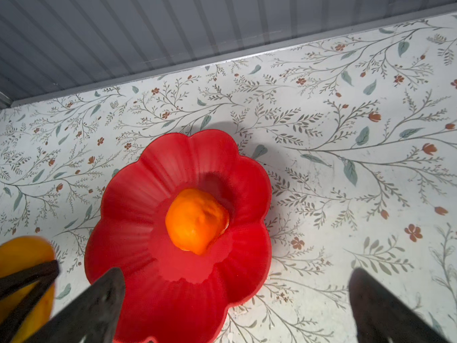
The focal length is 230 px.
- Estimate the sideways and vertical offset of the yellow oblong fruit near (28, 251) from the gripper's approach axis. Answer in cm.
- It's 17.6 centimeters left and 7.1 centimeters down.
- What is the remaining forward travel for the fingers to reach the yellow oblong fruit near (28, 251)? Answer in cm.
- About 7.6 centimeters along the axis.
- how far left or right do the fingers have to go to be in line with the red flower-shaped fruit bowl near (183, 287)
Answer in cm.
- 6.7 centimeters left, more or less.
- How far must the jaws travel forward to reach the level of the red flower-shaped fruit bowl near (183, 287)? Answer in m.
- Estimated 0.124 meters.
